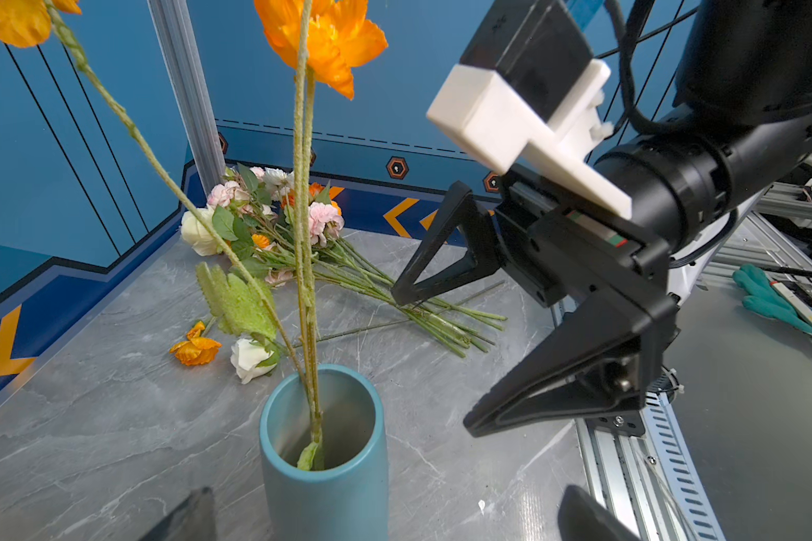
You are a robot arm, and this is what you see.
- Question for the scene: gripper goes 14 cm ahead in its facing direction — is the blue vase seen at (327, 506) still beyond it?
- nope
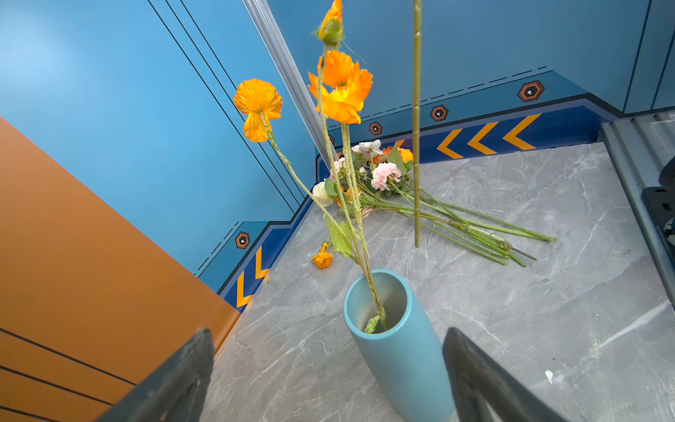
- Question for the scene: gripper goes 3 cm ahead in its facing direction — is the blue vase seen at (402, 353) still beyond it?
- yep
